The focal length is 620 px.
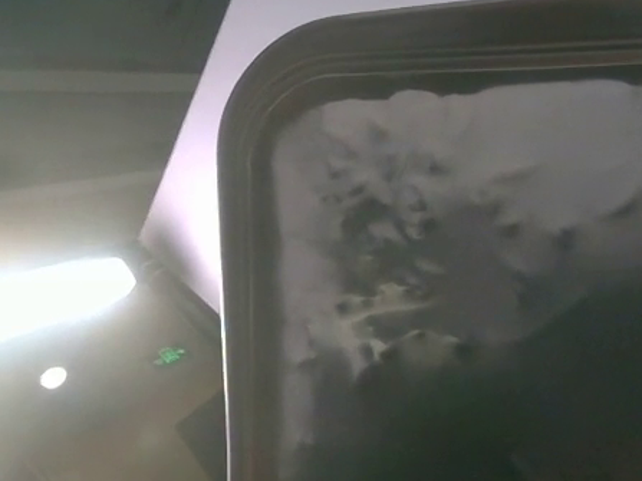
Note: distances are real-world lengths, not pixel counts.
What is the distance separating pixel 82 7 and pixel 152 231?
7.156ft

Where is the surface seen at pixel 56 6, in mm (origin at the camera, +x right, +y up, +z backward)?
(-1138, 1015, -2533)

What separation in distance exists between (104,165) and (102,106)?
361mm

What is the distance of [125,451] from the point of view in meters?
3.421

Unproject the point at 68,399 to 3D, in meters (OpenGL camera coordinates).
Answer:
(-1.509, -0.957, -3.540)

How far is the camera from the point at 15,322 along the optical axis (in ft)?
2.238

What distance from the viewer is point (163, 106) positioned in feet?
10.988

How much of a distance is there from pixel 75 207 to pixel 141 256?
250.5 cm

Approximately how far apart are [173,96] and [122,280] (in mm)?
2719

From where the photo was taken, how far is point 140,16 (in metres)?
2.952

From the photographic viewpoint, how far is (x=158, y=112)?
334.6 centimetres

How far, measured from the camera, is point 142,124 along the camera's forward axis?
10.777ft

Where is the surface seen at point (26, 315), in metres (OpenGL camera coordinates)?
(-0.350, -0.089, -0.698)

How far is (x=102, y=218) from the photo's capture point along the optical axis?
11.185ft

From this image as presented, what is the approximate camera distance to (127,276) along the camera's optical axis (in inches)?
33.91

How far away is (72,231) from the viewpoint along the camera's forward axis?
3.264 metres

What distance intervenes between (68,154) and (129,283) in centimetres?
234.2

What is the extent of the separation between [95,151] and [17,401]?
1513 mm
